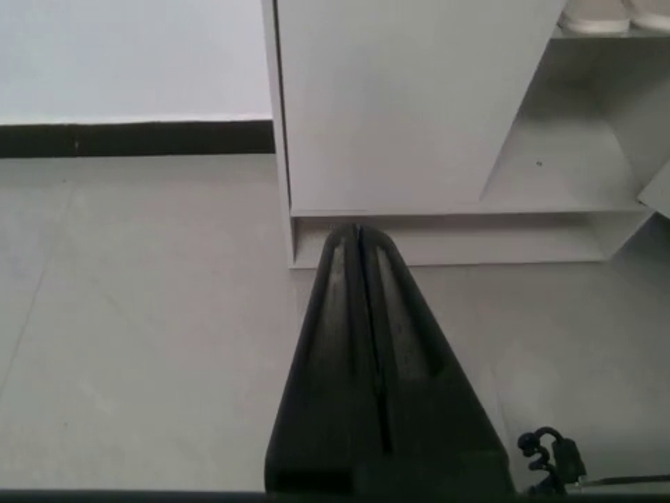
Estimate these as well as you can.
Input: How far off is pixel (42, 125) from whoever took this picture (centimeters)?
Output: 78.2 centimeters
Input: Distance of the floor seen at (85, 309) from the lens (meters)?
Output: 0.675 meters
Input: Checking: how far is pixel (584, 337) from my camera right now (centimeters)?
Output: 70.4 centimeters
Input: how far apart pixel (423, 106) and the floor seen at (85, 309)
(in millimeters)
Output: 564 millimeters
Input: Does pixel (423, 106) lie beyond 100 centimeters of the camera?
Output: No
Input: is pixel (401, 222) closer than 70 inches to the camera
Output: Yes
